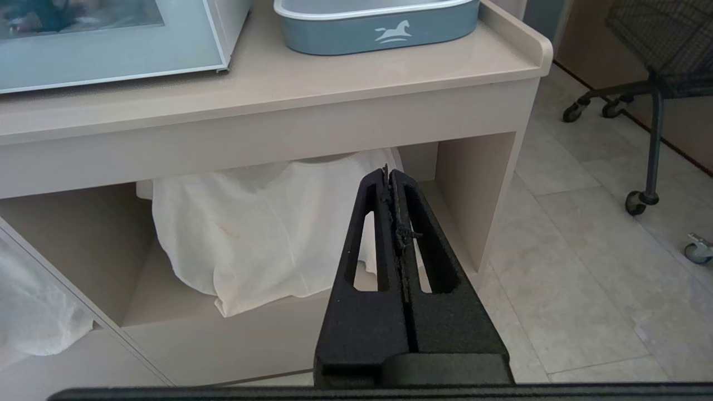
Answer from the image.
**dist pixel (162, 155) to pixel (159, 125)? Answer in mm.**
It comes to 52 millimeters.

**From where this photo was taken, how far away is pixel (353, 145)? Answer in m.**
I'd estimate 0.546 meters.

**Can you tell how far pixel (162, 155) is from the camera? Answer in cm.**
Somewhere near 51.0 centimeters.

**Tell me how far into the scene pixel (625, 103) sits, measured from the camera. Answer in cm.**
188.6 centimeters from the camera.

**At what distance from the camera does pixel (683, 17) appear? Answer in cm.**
I'd estimate 123.0 centimeters.

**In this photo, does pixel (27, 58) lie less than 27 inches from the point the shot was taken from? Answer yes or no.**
Yes

